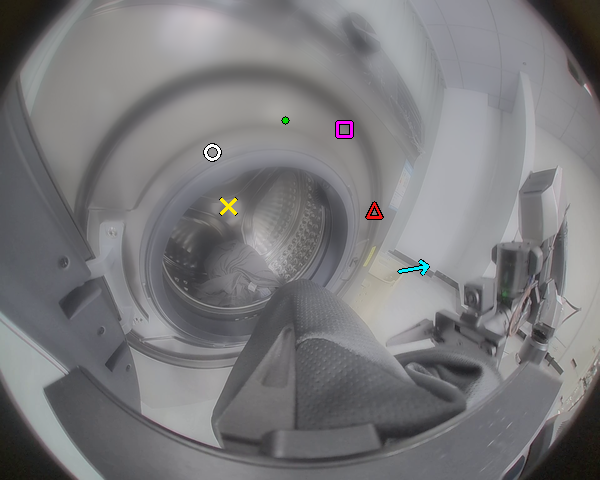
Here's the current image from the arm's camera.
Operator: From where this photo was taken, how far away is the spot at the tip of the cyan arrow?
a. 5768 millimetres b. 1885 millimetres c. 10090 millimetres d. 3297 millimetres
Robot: b
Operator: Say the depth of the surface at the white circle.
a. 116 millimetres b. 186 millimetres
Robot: a
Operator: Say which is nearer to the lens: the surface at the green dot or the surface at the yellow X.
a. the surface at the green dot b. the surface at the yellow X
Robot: a
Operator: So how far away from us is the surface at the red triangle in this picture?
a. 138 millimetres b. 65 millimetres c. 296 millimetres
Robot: c
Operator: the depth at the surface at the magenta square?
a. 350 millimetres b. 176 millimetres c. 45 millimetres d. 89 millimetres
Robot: b
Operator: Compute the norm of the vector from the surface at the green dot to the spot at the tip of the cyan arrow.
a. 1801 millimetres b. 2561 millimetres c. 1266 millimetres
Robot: b
